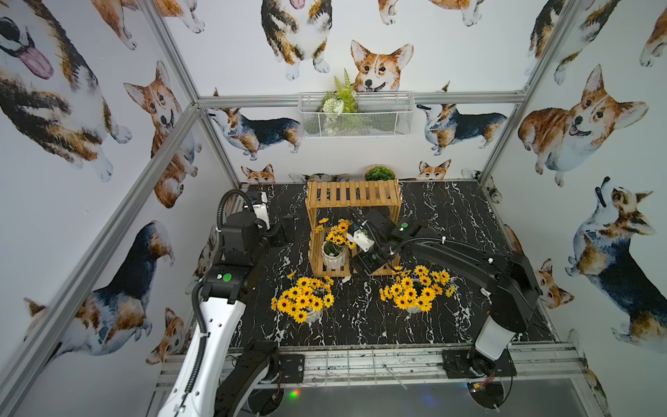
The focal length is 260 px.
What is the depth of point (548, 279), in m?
0.897
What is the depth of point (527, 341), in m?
0.806
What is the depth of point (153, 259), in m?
0.726
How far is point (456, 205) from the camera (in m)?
1.158
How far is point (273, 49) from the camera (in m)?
0.834
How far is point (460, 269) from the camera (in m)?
0.513
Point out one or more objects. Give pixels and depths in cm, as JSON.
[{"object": "pink pot green plant", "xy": [375, 172], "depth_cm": 111.2}, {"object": "green fern white flower", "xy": [339, 101], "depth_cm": 83.1}]
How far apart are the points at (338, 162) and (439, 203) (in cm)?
49.6
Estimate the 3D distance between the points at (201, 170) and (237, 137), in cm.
21.4
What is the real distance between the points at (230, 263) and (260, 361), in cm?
27.3
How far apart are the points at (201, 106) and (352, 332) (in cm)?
94.2
